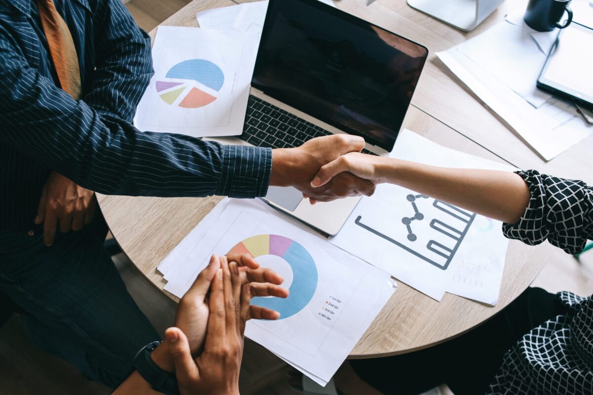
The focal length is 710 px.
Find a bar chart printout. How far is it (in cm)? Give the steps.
Location: (427, 231)
Endpoints: (376, 190), (498, 286)
Span in pixels = √((498 − 376)² + (286 − 190)²) = 155 px
Real span ≈ 25.9 cm
Depth = focal length × real span / span in pixels = 710 × 25.9 / 155 = 118.6 cm
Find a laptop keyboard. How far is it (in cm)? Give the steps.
Location: (277, 127)
Endpoints: (245, 119), (373, 153)
Span in pixels = √((373 − 245)² + (153 − 119)²) = 132 px
Real span ≈ 24.1 cm
Depth = focal length × real span / span in pixels = 710 × 24.1 / 132 = 129.6 cm
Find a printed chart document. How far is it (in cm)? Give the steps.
Location: (307, 278)
Endpoints: (202, 220), (362, 333)
Span in pixels = √((362 − 202)² + (333 − 220)²) = 196 px
Real span ≈ 30.9 cm
Depth = focal length × real span / span in pixels = 710 × 30.9 / 196 = 111.9 cm
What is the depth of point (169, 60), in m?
1.362
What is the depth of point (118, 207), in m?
1.194
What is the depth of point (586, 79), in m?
1.374
